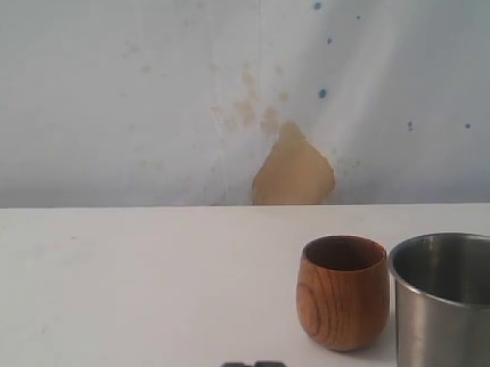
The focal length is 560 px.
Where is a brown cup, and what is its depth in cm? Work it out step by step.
Location: (342, 292)
Edges: (343, 236), (343, 350)
Apparent size = 350 − 236 = 114 px
Actual size ≈ 9.0 cm
Distance = focal length × actual size / apparent size = 560 × 9.0 / 114 = 44.2 cm
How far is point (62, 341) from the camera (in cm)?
46.9
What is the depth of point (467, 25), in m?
0.647
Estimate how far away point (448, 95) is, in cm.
68.3
